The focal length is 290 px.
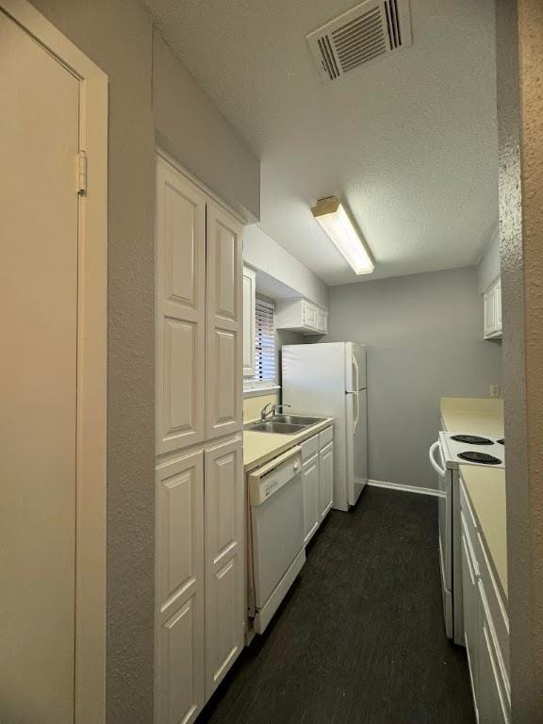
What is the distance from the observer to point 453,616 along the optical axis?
5.13 feet

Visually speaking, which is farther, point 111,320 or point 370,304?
point 370,304

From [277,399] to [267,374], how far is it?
331mm

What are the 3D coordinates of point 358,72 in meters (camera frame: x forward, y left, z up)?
(1.10, -0.33, 1.08)

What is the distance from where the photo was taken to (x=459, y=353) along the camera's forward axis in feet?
11.0

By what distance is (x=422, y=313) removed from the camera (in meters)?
3.52

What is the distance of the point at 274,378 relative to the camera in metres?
3.36

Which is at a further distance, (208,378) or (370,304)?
(370,304)

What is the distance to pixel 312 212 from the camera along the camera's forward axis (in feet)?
6.71

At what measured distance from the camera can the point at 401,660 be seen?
1.47 meters

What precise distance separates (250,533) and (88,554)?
978mm

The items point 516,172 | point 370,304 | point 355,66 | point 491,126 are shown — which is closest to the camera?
point 516,172

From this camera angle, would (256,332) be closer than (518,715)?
No

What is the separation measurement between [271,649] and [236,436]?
114 cm

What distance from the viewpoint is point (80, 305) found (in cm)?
71

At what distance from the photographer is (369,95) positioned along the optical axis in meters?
1.20

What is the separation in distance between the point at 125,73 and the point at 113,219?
44cm

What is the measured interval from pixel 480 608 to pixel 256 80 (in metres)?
2.08

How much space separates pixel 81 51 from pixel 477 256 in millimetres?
3465

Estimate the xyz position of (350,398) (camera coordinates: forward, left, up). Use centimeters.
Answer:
(302, -81, -37)

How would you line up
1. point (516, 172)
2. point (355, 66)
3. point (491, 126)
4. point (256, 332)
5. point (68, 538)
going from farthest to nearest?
point (256, 332) > point (491, 126) > point (355, 66) > point (68, 538) > point (516, 172)

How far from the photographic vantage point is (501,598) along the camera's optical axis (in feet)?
2.36

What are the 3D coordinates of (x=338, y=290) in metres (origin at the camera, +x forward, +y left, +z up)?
(4.01, -0.92, 0.97)
